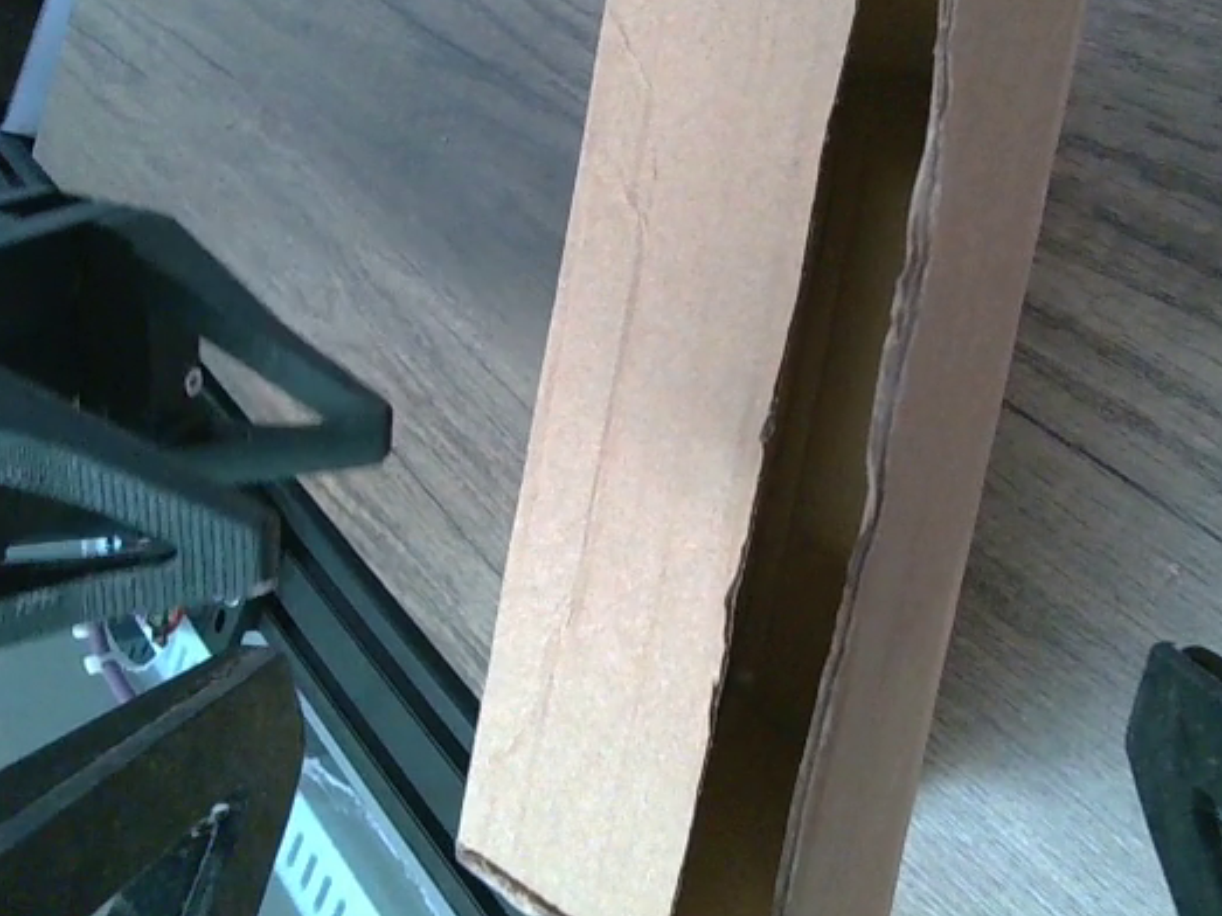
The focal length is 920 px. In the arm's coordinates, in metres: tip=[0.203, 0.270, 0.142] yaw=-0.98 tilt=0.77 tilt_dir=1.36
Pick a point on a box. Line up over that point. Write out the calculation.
Box: at (832, 78)
Going straight down, the gripper lands at: (854, 646)
Offset right in the picture: about -0.004 m
Offset up in the picture: about 0.081 m
Picture right, in the arm's axes = (cos(yaw), sin(yaw)) = (cos(-0.98), sin(-0.98)) = (0.557, -0.830)
Picture up, in the arm's axes = (-sin(yaw), cos(yaw)) = (0.830, 0.557)
Move = offset right * picture right + offset up * picture up = -0.004 * (0.557, -0.830) + 0.081 * (0.830, 0.557) = (0.065, 0.048) m
Goal = tip + move = (0.203, 0.270) + (0.065, 0.048) = (0.268, 0.318) m
Distance to move = sqrt(0.065^2 + 0.048^2) = 0.081 m
Lined up before the move (within 0.02 m)? 0.081 >= 0.02, so no
